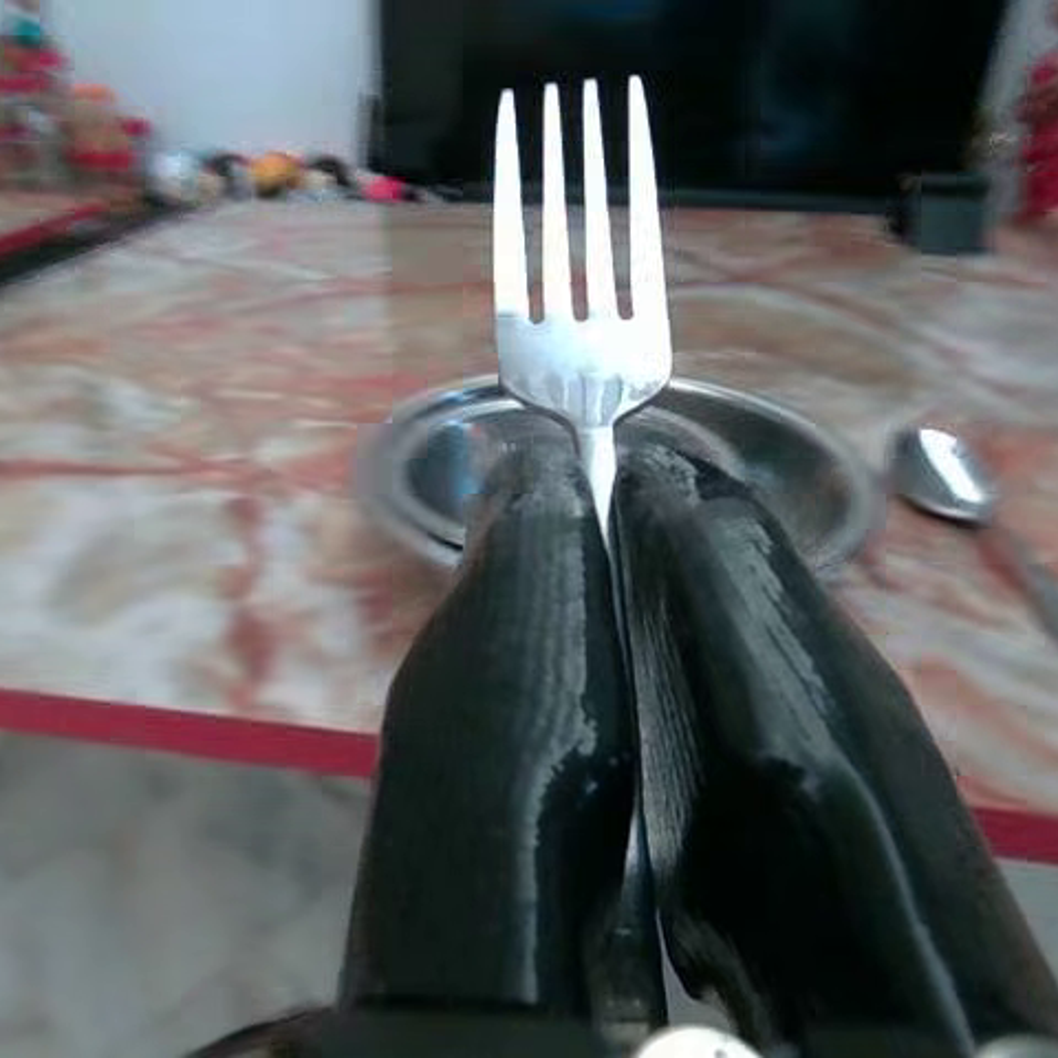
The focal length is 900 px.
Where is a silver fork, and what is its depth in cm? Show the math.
Pixel: (587, 373)
Opposite edges: (497, 322), (666, 306)
Span in pixels = sqrt((666 - 497)^2 + (322 - 306)^2) = 170 px
Physical span ≈ 2.3 cm
Distance = focal length * physical span / span in pixels = 900 * 2.3 / 170 = 12.2 cm
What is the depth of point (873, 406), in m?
0.46
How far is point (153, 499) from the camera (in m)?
0.37
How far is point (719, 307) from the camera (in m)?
0.63
